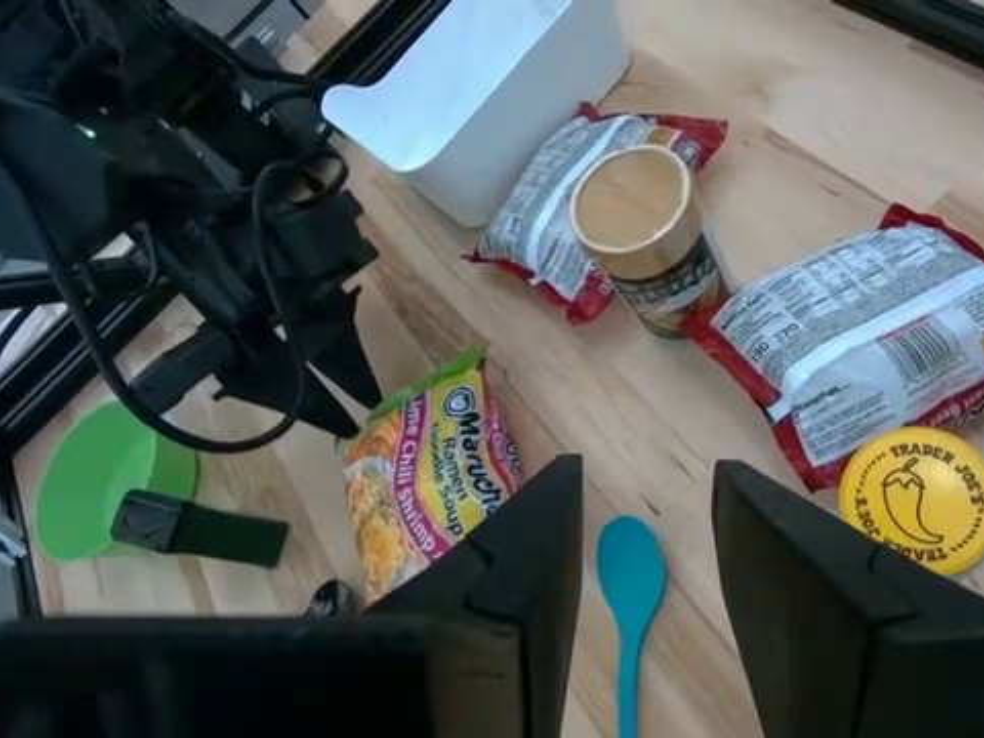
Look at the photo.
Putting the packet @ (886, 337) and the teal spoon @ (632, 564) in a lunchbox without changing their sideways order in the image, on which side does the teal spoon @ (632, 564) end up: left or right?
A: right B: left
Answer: B
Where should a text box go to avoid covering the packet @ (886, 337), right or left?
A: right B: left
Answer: B
